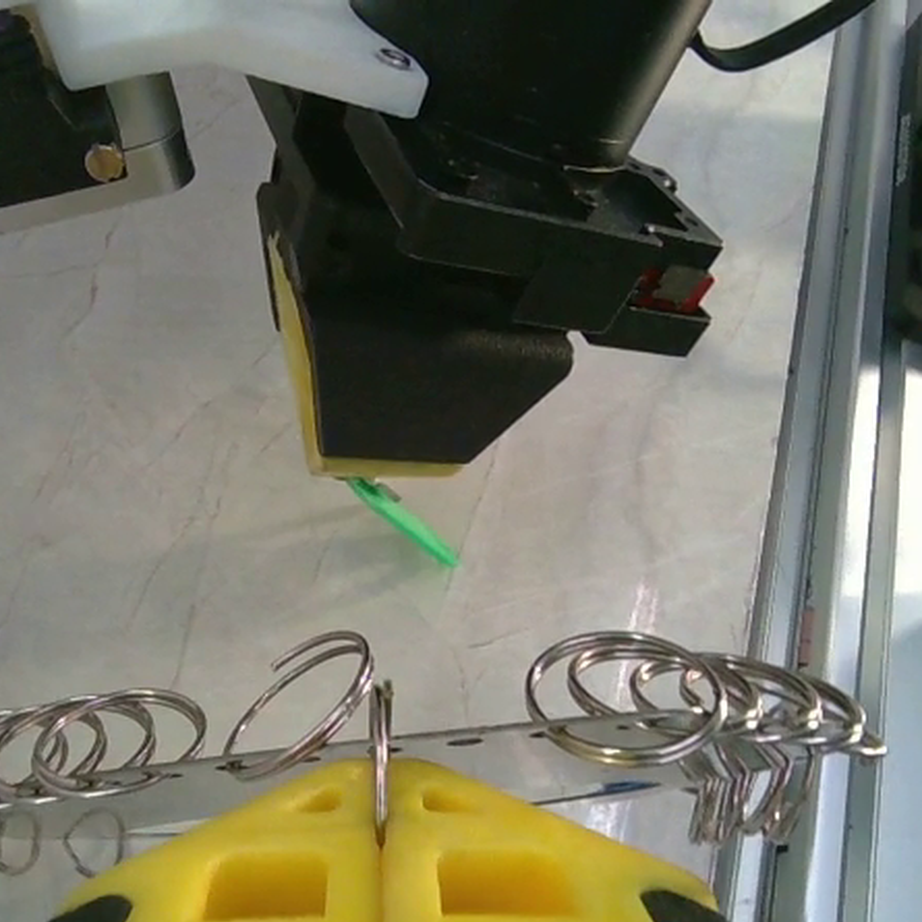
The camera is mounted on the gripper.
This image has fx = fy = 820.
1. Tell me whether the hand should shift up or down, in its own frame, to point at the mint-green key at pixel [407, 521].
It's down in the gripper's frame.
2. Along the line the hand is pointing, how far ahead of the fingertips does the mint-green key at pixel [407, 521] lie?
About 0.147 m, forward only.
